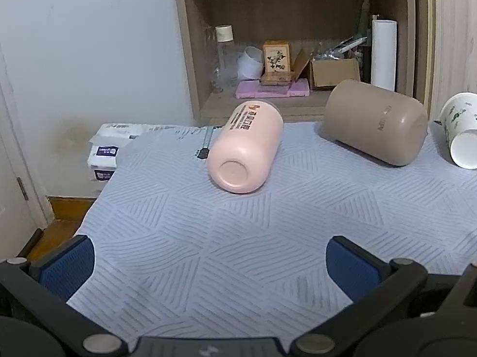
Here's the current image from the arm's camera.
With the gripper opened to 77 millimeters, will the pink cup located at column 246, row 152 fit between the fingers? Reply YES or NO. YES
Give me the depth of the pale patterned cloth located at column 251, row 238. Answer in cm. 29.7 centimeters
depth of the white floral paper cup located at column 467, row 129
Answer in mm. 322 millimeters
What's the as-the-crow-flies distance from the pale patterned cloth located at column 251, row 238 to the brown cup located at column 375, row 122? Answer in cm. 18.4 centimeters
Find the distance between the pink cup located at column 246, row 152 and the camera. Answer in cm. 33.2 centimeters
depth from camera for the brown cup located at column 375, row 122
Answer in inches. 13.9 inches
